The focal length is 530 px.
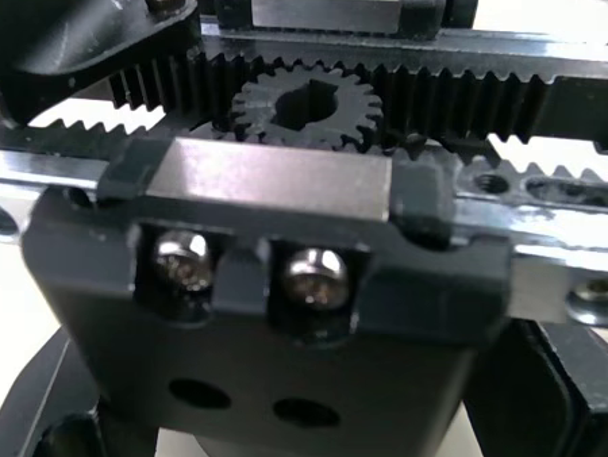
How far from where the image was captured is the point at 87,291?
0.050m

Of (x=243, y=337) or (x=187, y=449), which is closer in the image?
(x=243, y=337)

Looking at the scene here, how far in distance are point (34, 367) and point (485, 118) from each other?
0.068 m

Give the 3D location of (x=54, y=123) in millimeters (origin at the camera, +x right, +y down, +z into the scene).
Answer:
(-30, -13, 61)

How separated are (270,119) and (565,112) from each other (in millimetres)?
38

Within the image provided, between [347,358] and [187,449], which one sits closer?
[347,358]

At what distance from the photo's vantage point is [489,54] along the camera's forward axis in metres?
0.070

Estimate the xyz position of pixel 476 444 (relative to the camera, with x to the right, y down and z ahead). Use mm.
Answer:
(30, 37, 94)

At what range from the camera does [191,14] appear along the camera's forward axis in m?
0.068

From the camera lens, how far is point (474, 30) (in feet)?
0.240

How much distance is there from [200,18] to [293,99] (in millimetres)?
21

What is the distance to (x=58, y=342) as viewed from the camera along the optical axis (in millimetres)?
71

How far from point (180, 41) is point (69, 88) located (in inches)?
0.63

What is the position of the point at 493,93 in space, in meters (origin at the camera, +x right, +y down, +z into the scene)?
(0.024, -0.017, 0.068)

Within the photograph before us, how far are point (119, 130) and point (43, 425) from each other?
0.035 meters

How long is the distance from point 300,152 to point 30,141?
0.032 metres

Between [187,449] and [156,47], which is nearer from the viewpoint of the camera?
[156,47]

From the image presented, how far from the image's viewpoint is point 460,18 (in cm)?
7.4

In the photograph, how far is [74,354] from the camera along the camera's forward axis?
0.069m

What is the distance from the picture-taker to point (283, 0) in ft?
0.230

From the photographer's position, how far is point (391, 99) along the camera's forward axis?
0.071m
